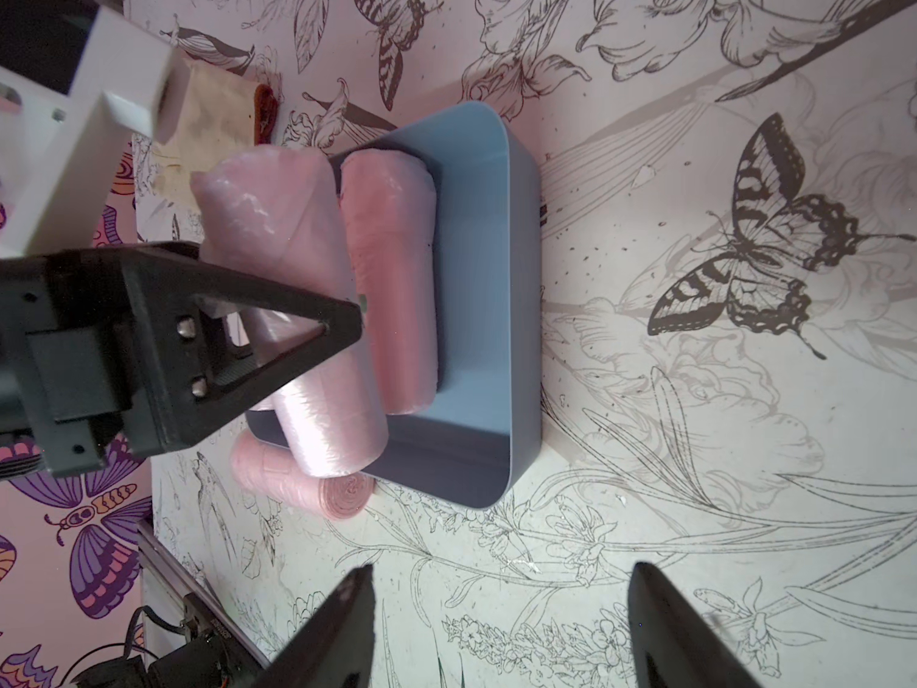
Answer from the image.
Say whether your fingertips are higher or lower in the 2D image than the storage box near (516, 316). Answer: lower
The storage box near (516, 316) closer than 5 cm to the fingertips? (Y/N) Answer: N
